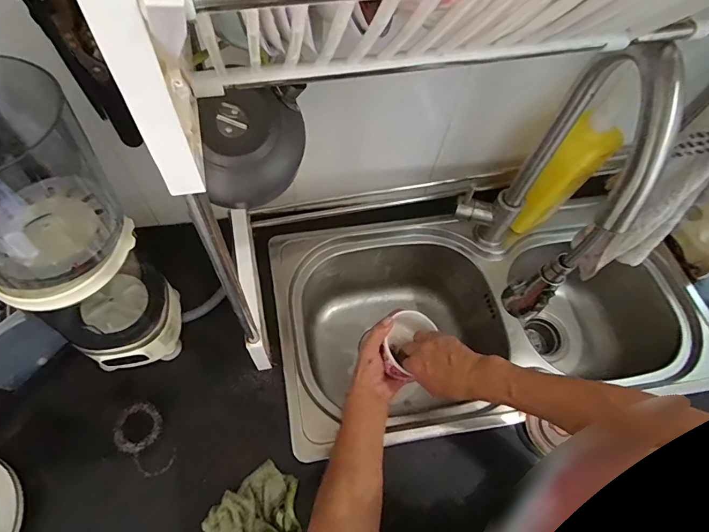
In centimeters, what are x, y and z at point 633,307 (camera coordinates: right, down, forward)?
(53.8, 8.0, 82.7)

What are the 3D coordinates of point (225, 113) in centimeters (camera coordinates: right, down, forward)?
(-11.8, -13.8, 36.2)

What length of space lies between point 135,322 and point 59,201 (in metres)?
0.20

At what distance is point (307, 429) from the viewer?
1.921 ft

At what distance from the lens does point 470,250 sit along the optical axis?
0.77 meters

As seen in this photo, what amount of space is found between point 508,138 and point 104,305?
2.268ft

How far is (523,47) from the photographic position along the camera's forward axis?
31.0 centimetres

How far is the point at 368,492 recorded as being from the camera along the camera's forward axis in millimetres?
467

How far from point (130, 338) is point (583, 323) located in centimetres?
88.8

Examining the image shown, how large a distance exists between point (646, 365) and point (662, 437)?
518 millimetres

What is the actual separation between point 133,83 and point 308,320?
2.258 feet

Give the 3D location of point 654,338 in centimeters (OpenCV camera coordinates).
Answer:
(56.8, 13.8, 81.4)

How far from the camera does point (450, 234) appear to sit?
2.521 feet

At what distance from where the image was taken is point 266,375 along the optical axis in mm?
611

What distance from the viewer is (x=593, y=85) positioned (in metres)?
0.46

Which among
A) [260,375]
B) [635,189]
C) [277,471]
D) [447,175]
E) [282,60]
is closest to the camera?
[282,60]

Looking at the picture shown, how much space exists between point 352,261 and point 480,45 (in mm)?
591

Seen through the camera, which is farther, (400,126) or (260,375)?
(400,126)

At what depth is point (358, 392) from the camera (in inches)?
22.25

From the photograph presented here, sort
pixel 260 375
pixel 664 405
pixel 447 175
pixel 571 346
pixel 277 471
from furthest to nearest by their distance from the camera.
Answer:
pixel 571 346 → pixel 447 175 → pixel 260 375 → pixel 277 471 → pixel 664 405

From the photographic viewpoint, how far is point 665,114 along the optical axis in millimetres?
336

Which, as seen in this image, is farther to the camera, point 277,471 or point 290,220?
point 290,220

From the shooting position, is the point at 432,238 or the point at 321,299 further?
the point at 321,299
